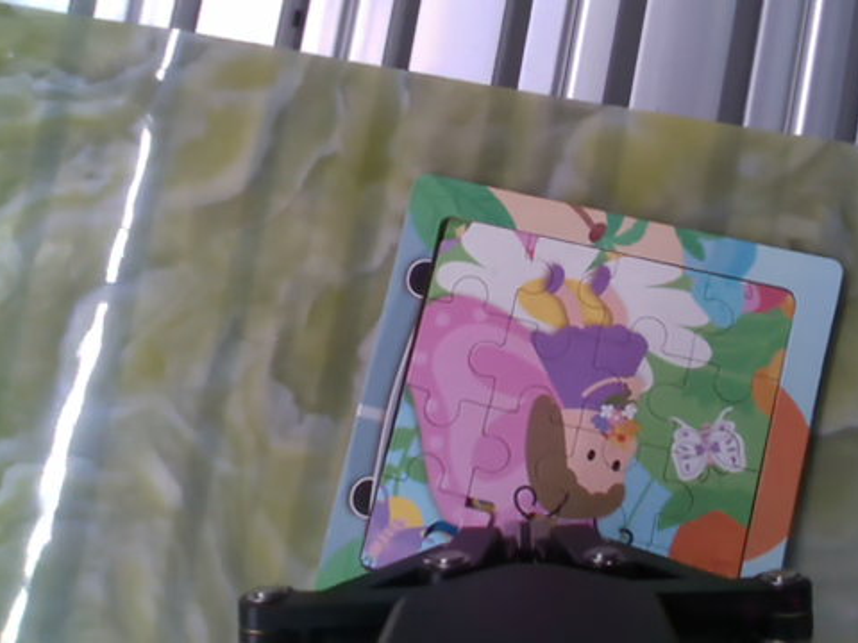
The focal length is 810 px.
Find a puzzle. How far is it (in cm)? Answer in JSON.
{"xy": [597, 399], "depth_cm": 27.1}
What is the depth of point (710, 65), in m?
0.287
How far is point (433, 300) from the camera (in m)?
0.277
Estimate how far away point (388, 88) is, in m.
0.290
